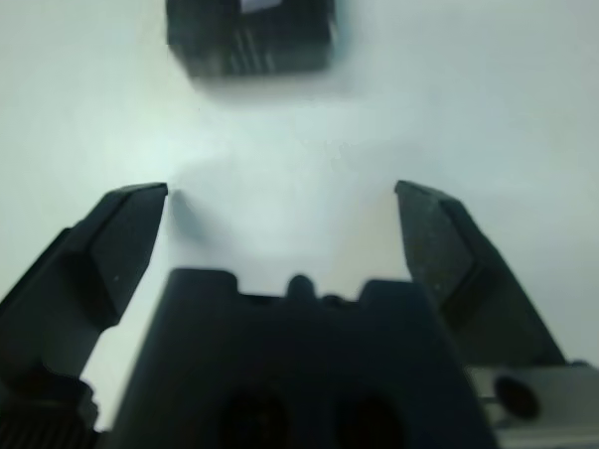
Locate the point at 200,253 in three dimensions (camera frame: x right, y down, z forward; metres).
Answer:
(-0.044, 0.013, 0.126)

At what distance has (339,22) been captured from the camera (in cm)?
12.3

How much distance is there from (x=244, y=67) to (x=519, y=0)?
0.12 metres

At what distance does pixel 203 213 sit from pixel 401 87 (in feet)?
0.33

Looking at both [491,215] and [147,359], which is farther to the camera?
[491,215]

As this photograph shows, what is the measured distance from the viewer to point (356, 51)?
0.406 feet

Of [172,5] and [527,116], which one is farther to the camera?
[527,116]

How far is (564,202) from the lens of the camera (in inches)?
5.01

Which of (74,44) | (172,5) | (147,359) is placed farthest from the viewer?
(74,44)

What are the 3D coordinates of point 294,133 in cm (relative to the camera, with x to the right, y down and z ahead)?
(-0.2, -3.9, 12.5)

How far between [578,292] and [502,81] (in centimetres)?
9.5

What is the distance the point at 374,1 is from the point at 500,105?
68mm

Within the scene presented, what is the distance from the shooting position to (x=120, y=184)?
0.12m

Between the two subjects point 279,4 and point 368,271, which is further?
point 368,271

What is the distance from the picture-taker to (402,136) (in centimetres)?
12.5

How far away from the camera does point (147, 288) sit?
12.7cm

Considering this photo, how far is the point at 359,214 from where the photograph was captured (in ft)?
0.41

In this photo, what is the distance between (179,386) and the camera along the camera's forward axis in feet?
0.13

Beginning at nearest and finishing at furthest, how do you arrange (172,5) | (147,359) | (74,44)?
(147,359) < (172,5) < (74,44)

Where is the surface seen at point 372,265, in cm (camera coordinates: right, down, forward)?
(3.1, 1.8, 12.8)

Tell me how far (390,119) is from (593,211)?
3.70 inches

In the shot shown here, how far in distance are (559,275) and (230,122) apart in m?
0.15

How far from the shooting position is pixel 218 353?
0.146 ft
